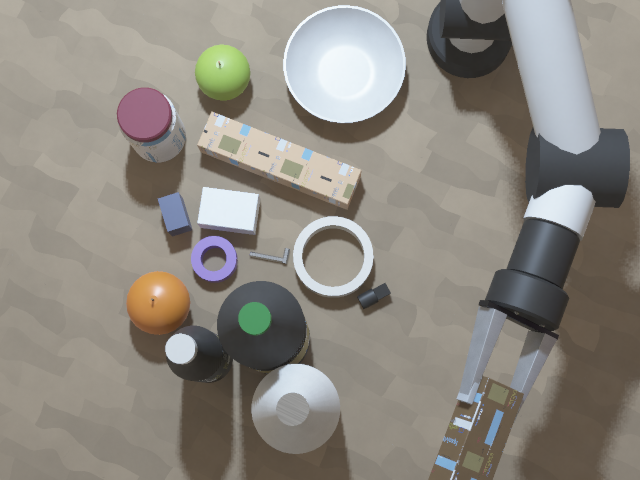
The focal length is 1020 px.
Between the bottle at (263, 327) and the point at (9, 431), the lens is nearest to the bottle at (263, 327).
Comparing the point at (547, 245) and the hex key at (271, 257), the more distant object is the hex key at (271, 257).
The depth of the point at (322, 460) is 1.23 m.
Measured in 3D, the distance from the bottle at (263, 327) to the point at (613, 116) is 0.60 m.
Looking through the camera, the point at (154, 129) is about 1.19 m away.
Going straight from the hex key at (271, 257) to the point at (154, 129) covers 0.21 m.
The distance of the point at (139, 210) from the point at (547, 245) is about 0.53 m.
